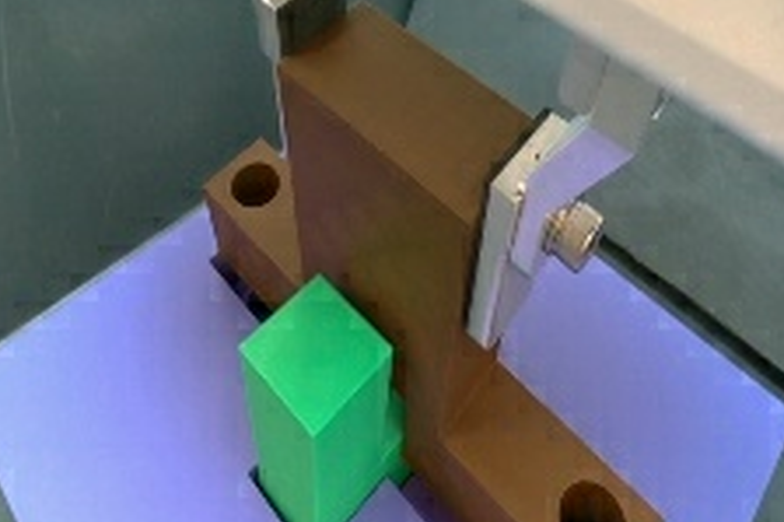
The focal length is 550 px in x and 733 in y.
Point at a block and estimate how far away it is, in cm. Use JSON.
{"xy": [316, 376], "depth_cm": 14.3}
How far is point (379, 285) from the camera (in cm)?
14.8
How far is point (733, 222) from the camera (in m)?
0.297
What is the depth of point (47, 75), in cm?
26.0
